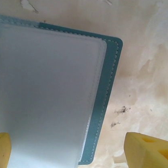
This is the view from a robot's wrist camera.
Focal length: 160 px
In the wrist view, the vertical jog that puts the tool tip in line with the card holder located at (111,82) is 1.2 cm up.
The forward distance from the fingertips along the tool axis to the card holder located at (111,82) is 5.1 cm.
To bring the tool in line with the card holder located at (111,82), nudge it right.
